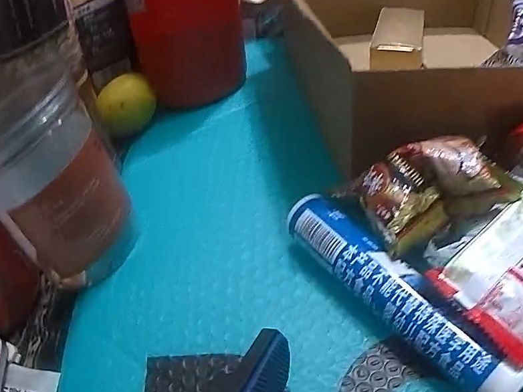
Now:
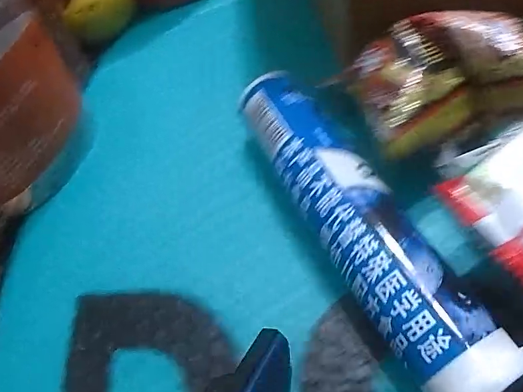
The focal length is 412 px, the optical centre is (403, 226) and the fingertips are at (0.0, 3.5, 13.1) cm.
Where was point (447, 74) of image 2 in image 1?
[428, 192]
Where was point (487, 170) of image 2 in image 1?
[459, 261]
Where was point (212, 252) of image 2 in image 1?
[264, 322]
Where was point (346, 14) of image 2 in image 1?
[350, 140]
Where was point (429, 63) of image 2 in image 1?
[415, 184]
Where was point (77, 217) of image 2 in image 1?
[135, 294]
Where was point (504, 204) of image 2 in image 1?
[471, 282]
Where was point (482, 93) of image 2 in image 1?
[455, 202]
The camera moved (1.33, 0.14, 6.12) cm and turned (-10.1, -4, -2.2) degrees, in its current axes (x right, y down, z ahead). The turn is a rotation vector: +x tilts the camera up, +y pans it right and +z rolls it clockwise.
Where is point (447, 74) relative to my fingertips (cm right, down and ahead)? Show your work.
In image 1: (428, 192)
Lens distortion: too large to triangulate
Depth: about 14.2 cm
Right of the camera: about 1.6 cm
Down from the camera: about -5.5 cm
Offset = (right, down, depth) - fingertips = (1.6, -5.5, 14.2) - (0.0, 3.5, 13.1) = (1.6, -9.0, 1.1) cm
Between the fingers? no
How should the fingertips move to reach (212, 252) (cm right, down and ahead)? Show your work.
In image 1: (264, 322)
Lens distortion: noticeable, but triangulation still works here
Without the rotation = (264, 322) rotated by (10.1, 4, 2.2) degrees = (296, 242)
Parallax in x = 296 - 212 = 84 px
Pixels from centre = 296 - 403 = -107 px
Depth = (focal length * move right - pixels from centre * move ahead) / parallax = (412 * 1.33 - (-107) * 6.12) / 84 = (547.96 - (-654.84)) / 84 = 1202.8 / 84 = 14.3 cm
Right of the camera: about -7.2 cm
Down from the camera: about 1.0 cm
Offset = (right, down, depth) - fingertips = (-7.2, 1.0, 14.3) - (0.0, 3.5, 13.1) = (-7.2, -2.5, 1.2) cm
Between the fingers? no
